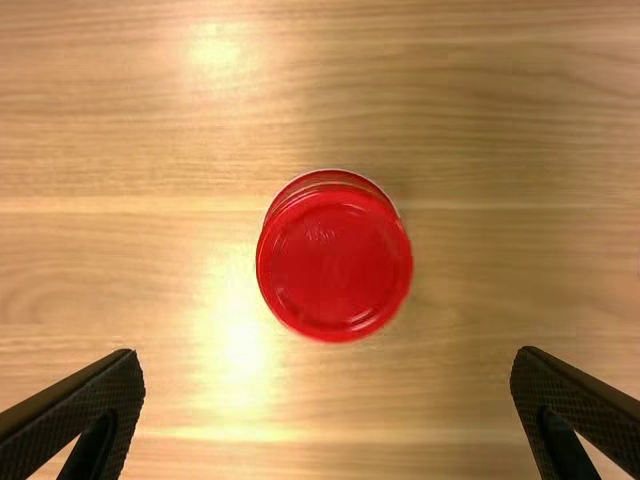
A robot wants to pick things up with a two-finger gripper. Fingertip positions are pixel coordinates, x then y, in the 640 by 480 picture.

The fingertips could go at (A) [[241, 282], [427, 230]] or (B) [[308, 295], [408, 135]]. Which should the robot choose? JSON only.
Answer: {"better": "A", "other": "finger_hits_object"}

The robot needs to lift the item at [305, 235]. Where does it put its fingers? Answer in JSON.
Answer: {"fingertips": [[243, 264], [424, 244]]}

